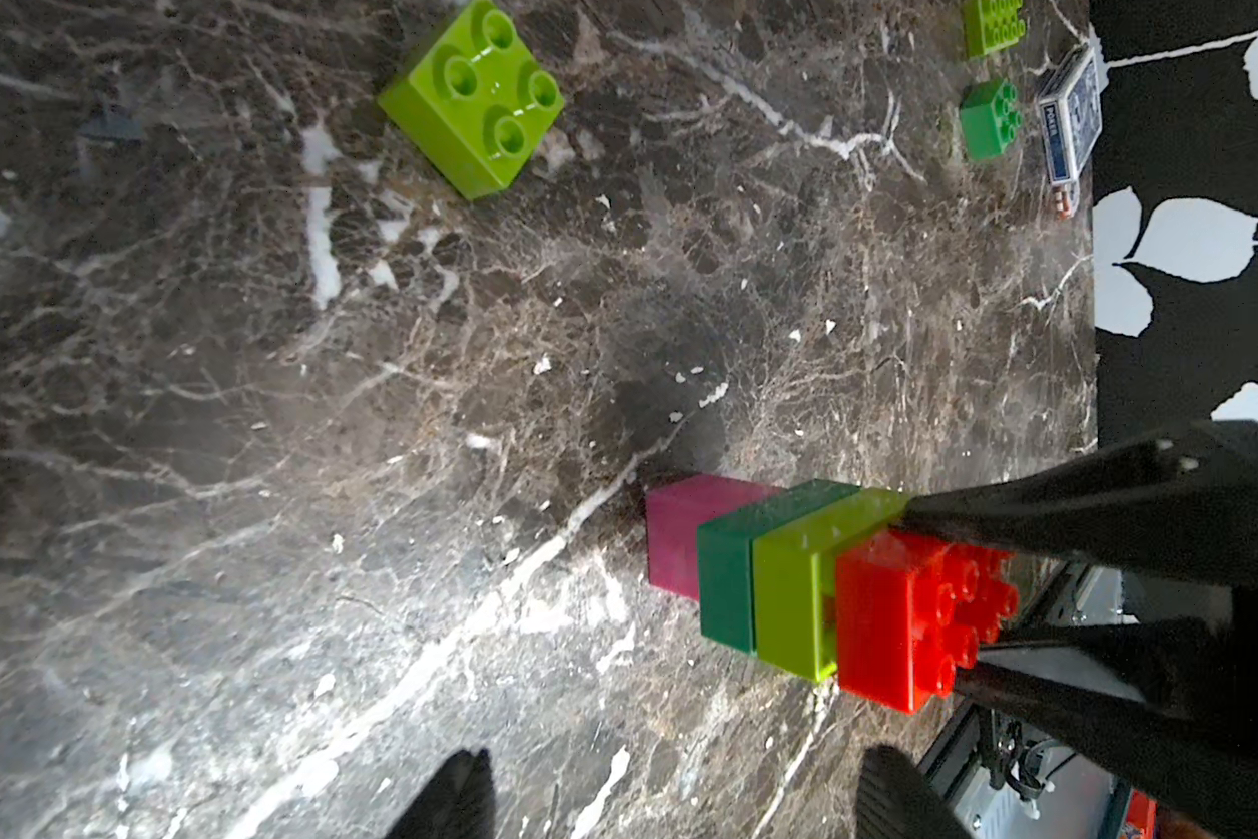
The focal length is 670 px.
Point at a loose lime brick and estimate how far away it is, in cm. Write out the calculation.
Position in the image: (471, 92)
Endpoints: (423, 154), (531, 54)
Apparent size = sqrt((531 - 423)**2 + (154 - 54)**2) = 147 px
Physical size ~ 3.6 cm
Depth = focal length * physical size / apparent size = 670 * 3.6 / 147 = 16.4 cm
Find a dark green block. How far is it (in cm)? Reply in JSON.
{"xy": [989, 117], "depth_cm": 39.8}
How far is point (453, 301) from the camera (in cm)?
18.0
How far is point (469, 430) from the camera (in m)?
0.185
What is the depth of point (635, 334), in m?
0.226
